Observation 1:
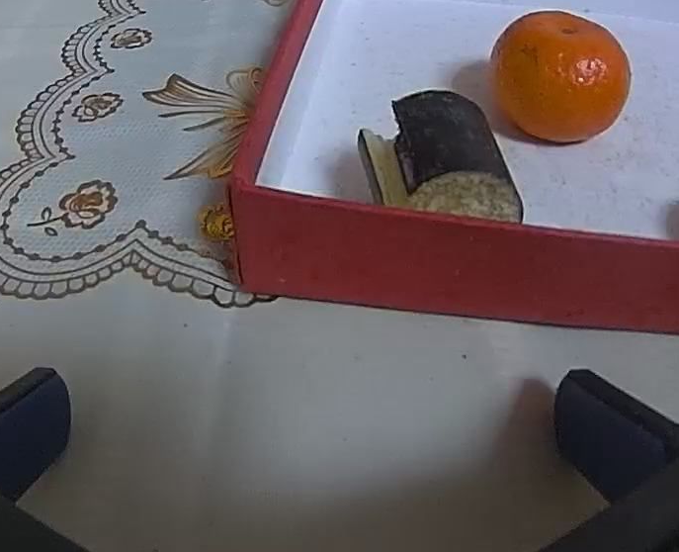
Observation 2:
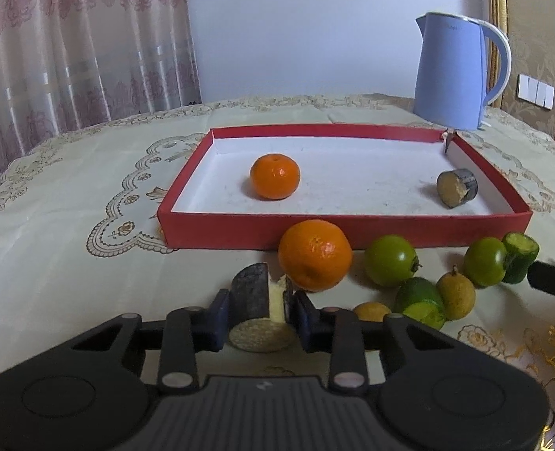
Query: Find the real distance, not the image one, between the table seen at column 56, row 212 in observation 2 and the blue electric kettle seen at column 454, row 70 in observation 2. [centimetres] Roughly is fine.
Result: 66 centimeters
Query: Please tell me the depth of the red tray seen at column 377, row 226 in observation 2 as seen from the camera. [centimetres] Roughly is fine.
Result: 19 centimeters
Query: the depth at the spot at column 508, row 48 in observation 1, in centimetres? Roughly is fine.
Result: 21 centimeters
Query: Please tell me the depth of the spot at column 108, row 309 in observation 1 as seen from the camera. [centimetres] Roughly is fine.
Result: 18 centimeters
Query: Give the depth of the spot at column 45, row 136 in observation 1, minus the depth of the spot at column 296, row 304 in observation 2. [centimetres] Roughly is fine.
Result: 10 centimeters
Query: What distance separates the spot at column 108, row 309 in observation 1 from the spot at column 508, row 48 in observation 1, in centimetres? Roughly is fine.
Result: 13 centimeters
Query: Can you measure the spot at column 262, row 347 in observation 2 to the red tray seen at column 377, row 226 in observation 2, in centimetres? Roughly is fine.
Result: 11 centimeters
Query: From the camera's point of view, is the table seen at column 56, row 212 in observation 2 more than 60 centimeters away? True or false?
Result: false
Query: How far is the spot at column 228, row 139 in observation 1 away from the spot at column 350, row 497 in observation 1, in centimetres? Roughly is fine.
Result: 13 centimeters
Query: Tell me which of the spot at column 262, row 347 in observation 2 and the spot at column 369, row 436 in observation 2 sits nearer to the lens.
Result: the spot at column 369, row 436 in observation 2
